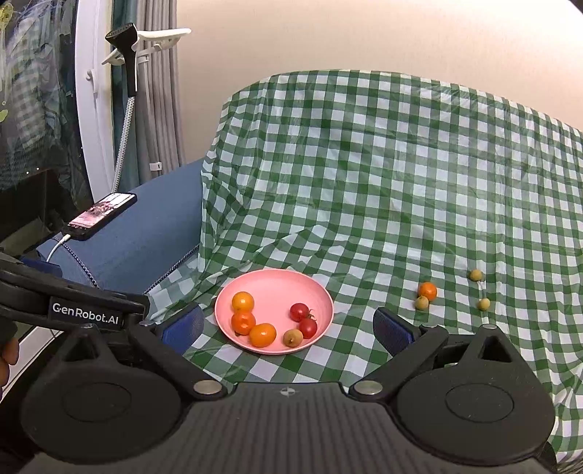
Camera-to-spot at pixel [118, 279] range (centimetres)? Depth: 37.2 centimeters.
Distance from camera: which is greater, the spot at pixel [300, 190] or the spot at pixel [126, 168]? I'd go with the spot at pixel [126, 168].
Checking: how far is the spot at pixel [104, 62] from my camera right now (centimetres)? About 64.9 centimeters.
